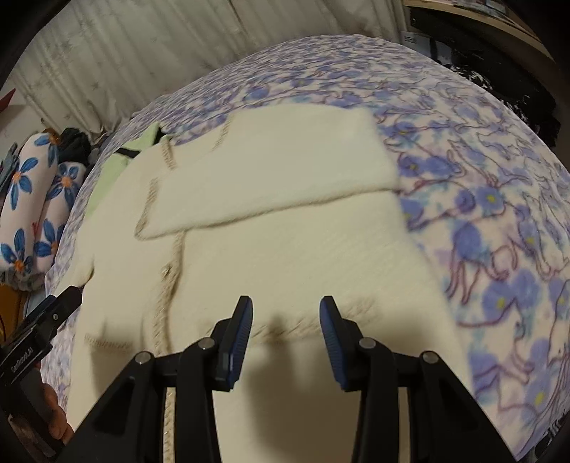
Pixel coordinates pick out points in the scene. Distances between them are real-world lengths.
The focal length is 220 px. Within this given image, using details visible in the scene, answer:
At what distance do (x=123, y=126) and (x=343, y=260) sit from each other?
4.719ft

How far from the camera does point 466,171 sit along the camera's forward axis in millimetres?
192

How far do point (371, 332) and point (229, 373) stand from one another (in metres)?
0.11

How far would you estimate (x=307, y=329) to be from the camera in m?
0.15

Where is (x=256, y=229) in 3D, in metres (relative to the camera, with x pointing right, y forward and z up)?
(-0.030, 0.226, 0.017)

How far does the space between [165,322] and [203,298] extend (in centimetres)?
5.2

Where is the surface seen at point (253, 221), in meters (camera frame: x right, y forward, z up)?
(-0.035, 0.233, 0.026)

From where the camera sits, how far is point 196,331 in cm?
17.3

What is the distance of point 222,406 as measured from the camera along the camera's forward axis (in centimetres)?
13.3

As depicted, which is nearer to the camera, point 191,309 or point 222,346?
point 222,346

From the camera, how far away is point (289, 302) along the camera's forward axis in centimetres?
16.7

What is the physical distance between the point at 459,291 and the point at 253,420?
0.650 feet

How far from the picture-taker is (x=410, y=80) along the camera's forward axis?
0.33 m

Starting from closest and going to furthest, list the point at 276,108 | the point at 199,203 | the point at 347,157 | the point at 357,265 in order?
the point at 357,265 → the point at 347,157 → the point at 199,203 → the point at 276,108

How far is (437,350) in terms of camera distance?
11.3 centimetres

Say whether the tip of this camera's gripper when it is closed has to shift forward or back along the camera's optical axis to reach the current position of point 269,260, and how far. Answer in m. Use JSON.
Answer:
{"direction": "forward", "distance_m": 0.068}

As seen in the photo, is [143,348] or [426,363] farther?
[143,348]

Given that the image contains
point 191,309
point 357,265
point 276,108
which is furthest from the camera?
point 276,108

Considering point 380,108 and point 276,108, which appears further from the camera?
point 276,108

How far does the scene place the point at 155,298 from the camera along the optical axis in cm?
21.3

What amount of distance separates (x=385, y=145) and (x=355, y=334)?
26.8 centimetres

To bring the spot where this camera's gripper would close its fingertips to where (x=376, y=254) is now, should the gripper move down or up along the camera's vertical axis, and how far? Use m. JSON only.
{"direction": "up", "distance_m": 0.029}

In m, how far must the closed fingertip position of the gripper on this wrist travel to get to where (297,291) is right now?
0.04

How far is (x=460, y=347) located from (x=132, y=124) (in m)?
1.33

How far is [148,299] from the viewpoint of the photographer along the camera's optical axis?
0.22m

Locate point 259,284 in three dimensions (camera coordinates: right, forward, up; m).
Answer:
(-0.022, 0.185, -0.034)

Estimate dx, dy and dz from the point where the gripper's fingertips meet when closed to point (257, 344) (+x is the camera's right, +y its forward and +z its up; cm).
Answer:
(-2.3, 2.5, -4.0)
